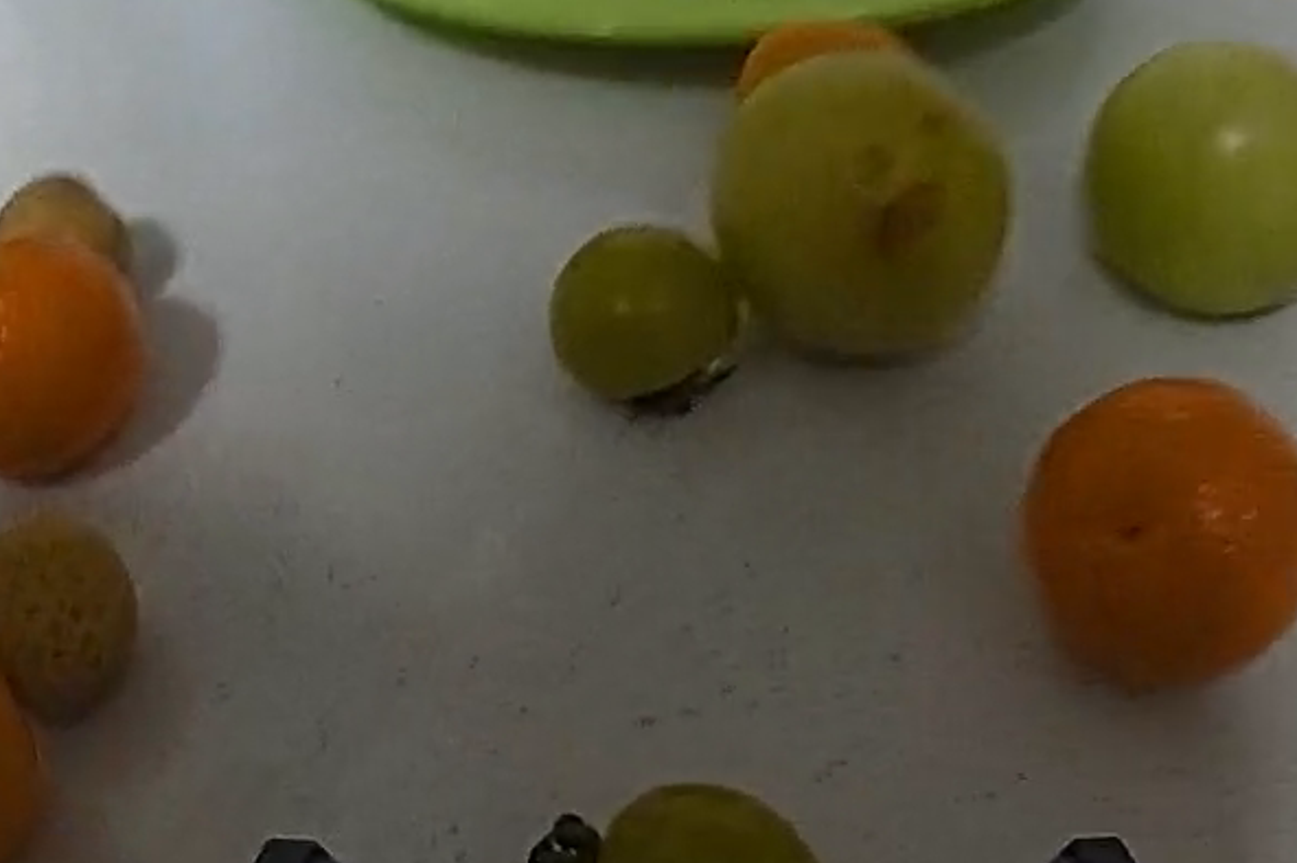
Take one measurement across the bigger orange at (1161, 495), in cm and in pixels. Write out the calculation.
Real span ≈ 4.0 cm
Edge pixels: (1121, 386), (1226, 672)
Apparent span = √((1226 - 1121)² + (672 - 386)²) = 305 px
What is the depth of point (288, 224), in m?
0.26
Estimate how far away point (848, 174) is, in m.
0.19
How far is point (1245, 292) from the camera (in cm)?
22.2
